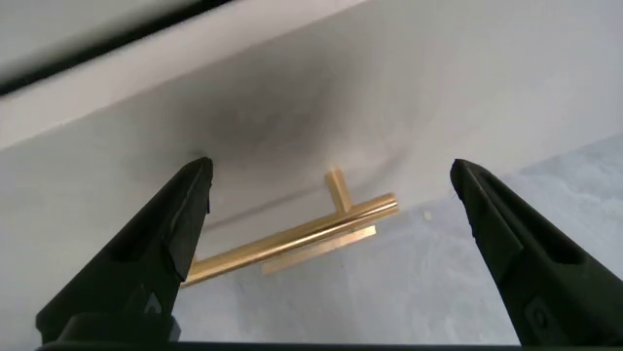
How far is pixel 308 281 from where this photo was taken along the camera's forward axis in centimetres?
62.6

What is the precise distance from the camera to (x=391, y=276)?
59.5 cm

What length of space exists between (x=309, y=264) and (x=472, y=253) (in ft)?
1.01

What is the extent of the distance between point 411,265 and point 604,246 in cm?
32.6

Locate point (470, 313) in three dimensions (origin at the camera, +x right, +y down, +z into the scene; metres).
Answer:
(0.285, 0.244, 0.554)

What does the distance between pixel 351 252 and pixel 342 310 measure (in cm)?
11.0

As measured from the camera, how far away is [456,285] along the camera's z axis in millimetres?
569

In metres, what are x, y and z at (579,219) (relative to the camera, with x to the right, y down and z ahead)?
(0.484, 0.081, 0.560)

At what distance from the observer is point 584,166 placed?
58.5cm

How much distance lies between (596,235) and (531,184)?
5.02 inches

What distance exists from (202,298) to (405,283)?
415 mm

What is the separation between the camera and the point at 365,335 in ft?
1.89

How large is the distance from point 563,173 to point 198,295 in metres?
0.76

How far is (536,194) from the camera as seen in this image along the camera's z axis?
586mm

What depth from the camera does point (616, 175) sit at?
0.57 meters

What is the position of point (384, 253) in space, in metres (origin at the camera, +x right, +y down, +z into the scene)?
(0.144, 0.151, 0.609)

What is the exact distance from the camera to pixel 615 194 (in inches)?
22.12

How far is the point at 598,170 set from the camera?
578mm
